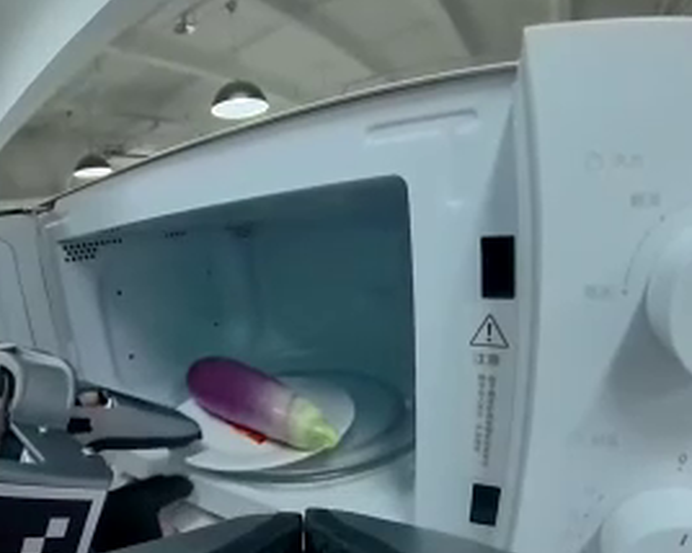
Of the surface at 34,430 and the surface at 138,200, the shallower in depth is the surface at 34,430.
Of the surface at 254,293 and the surface at 535,47, the shallower in depth is the surface at 535,47.
Of the surface at 432,63 and the surface at 383,326, the shallower in depth is the surface at 383,326.
Measured from the camera, the surface at 633,533 is 0.087 metres away.
Measured point to point, the surface at 535,47 and the surface at 633,533 are 0.138 metres apart.
The distance separating the surface at 383,326 and the surface at 254,293 is roughly 0.174 metres.
